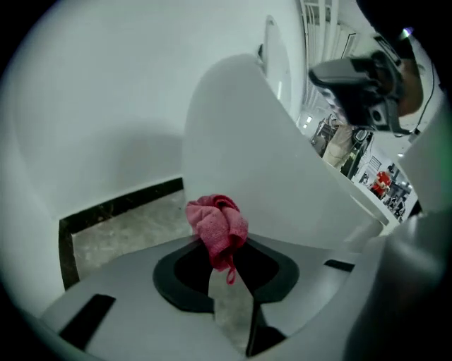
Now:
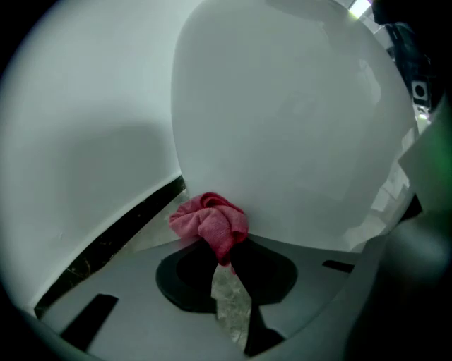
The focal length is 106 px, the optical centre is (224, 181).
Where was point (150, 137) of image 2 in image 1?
[176, 144]
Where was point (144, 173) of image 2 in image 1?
[167, 166]
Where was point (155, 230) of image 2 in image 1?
[162, 204]
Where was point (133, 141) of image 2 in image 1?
[165, 145]
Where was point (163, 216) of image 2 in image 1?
[171, 198]
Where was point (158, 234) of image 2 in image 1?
[163, 207]
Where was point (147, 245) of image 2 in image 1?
[153, 211]
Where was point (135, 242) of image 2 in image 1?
[146, 207]
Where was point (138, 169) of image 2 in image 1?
[163, 162]
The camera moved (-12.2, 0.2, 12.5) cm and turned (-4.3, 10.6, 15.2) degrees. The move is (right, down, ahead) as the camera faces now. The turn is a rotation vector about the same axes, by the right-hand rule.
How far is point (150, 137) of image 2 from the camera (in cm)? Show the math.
Match in image 1: (176, 144)
Lens distortion: too large to triangulate
Depth: about 26.3 cm
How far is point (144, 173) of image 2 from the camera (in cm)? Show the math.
Match in image 1: (167, 166)
Lens distortion: too large to triangulate
Depth: about 28.1 cm
